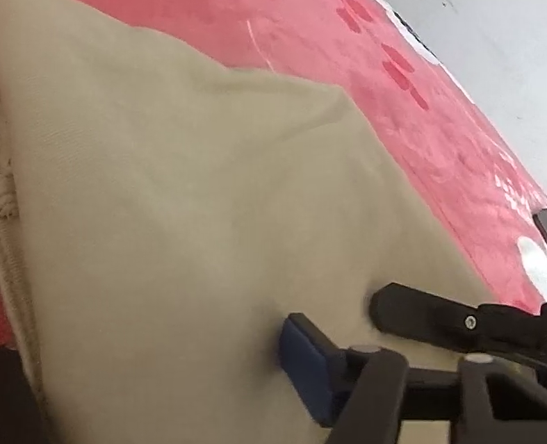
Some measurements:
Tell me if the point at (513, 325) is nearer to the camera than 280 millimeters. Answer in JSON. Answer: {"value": true}
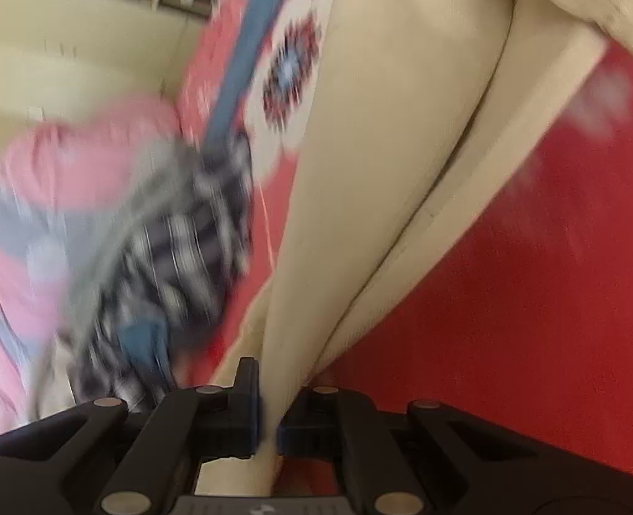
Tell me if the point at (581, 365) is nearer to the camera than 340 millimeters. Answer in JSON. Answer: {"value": true}
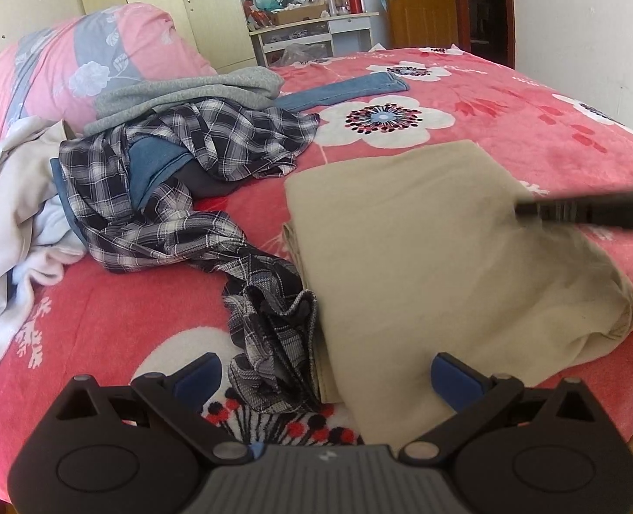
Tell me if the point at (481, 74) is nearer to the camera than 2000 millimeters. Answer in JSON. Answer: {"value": true}
